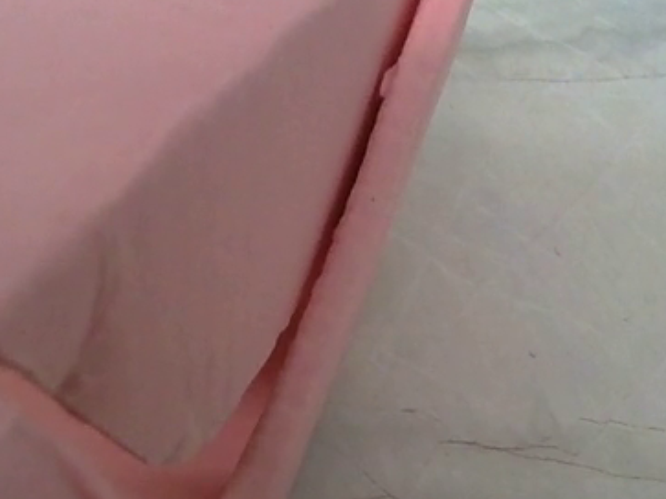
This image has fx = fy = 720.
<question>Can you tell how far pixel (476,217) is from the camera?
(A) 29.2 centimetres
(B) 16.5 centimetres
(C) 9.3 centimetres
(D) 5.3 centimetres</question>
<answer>B</answer>
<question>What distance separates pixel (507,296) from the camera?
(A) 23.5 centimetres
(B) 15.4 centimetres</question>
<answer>B</answer>
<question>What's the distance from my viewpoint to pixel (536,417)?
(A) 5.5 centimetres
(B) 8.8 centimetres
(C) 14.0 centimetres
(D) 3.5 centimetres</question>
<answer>C</answer>
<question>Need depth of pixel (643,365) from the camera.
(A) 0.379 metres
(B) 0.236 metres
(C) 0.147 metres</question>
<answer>C</answer>
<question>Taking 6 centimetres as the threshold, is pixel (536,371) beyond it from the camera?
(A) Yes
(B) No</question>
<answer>A</answer>
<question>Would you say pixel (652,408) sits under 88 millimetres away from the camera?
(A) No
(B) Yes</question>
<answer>A</answer>
